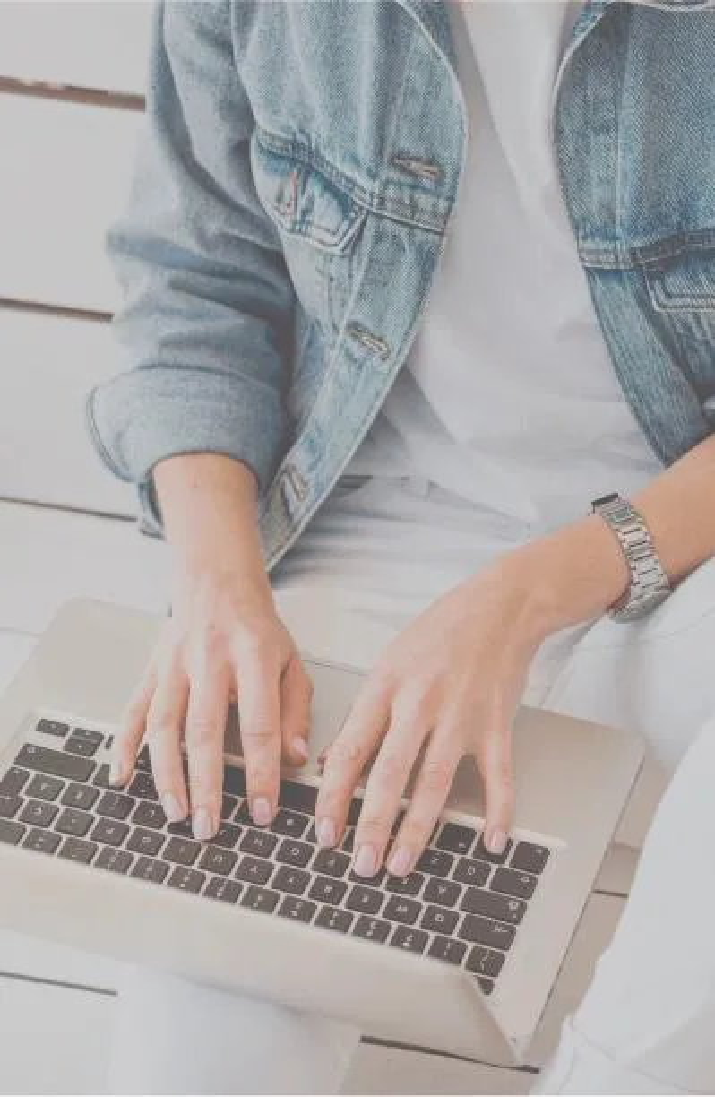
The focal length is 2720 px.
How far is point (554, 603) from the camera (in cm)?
141.8
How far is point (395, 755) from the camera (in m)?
1.335
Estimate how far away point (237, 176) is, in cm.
152.8
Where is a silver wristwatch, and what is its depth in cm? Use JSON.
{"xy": [637, 560], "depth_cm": 144.0}
